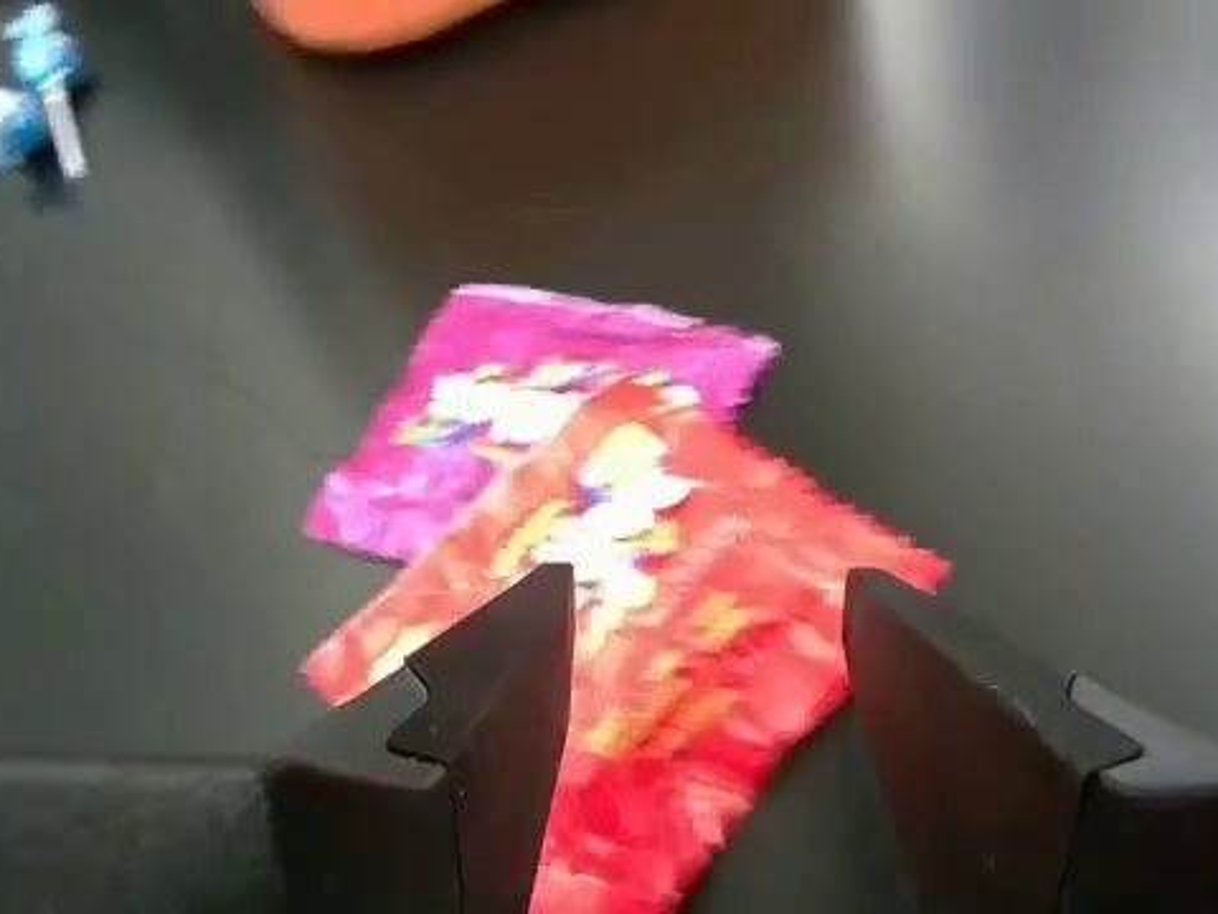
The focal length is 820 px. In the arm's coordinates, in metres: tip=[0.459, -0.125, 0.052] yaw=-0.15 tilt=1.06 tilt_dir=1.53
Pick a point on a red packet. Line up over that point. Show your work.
Red packet: at (709, 544)
Spot straight below the gripper: (739, 704)
Gap right in the image ≈ -0.003 m
Gap up in the image ≈ 0.027 m
Image right, in the arm's axes = (cos(yaw), sin(yaw)) = (cos(-0.15), sin(-0.15)) = (0.989, -0.149)
Image up, in the arm's axes = (-sin(yaw), cos(yaw)) = (0.149, 0.989)
Move = gap right · image right + gap up · image up = -0.003 · (0.989, -0.149) + 0.027 · (0.149, 0.989) = (0.001, 0.027) m
Goal = tip + move = (0.459, -0.125) + (0.001, 0.027) = (0.460, -0.098) m
Distance to move = √(0.001² + 0.027²) = 0.027 m
Lined up already (within 0.02 m)? 0.027 ≥ 0.02, so no
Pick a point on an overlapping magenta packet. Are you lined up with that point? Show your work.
Overlapping magenta packet: at (521, 346)
Spot straight below the gripper: (739, 704)
Gap right in the image ≈ -0.043 m
Gap up in the image ≈ 0.086 m
Image right, in the arm's axes = (cos(yaw), sin(yaw)) = (cos(-0.15), sin(-0.15)) = (0.989, -0.149)
Image up, in the arm's axes = (-sin(yaw), cos(yaw)) = (0.149, 0.989)
Move = gap right · image right + gap up · image up = -0.043 · (0.989, -0.149) + 0.086 · (0.149, 0.989) = (-0.030, 0.091) m
Goal = tip + move = (0.459, -0.125) + (-0.030, 0.091) = (0.429, -0.034) m
Distance to move = √((-0.030)² + 0.091²) = 0.096 m
Lined up (within 0.02 m)? 0.096 ≥ 0.02, so no
